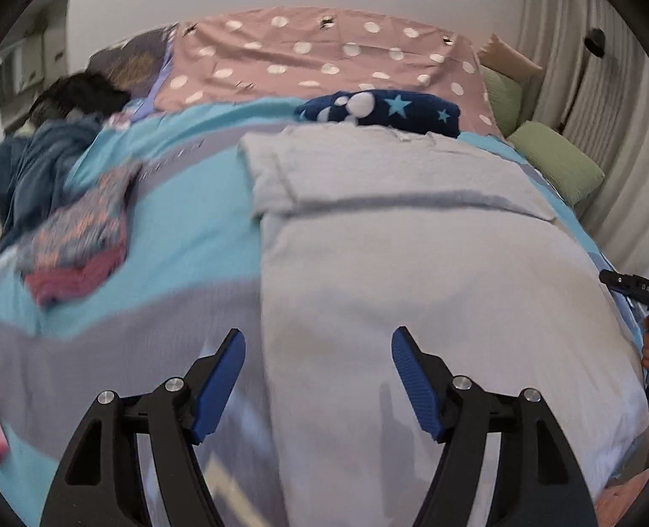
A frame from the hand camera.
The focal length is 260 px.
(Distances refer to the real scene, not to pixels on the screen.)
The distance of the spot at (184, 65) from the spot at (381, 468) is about 1.22 meters.
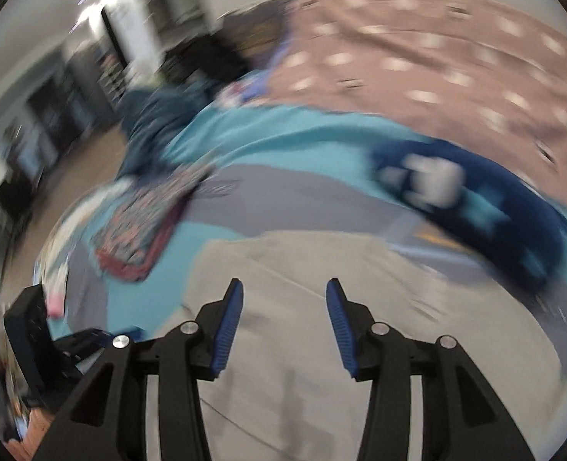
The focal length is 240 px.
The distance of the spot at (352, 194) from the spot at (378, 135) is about 0.18 meters.
